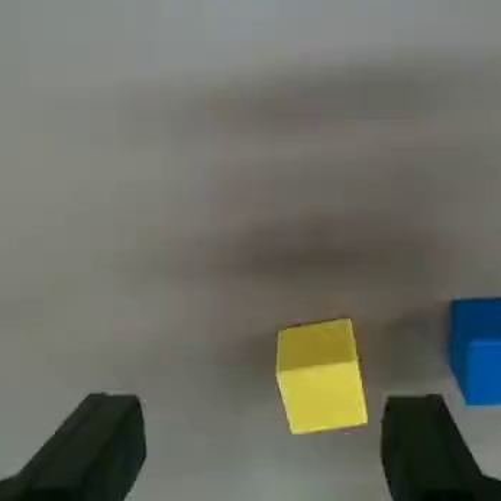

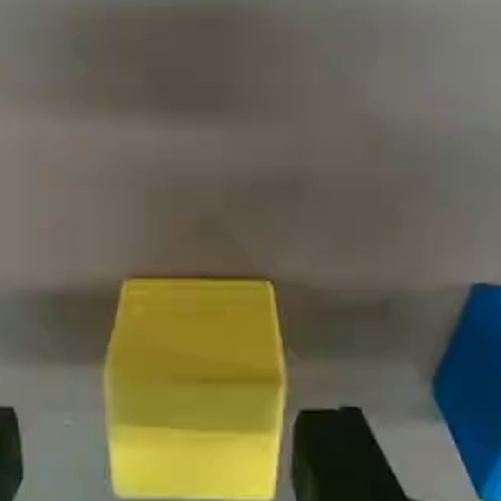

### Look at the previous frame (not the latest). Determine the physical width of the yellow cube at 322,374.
The physical width of the yellow cube at 322,374 comes out to 5.1 cm.

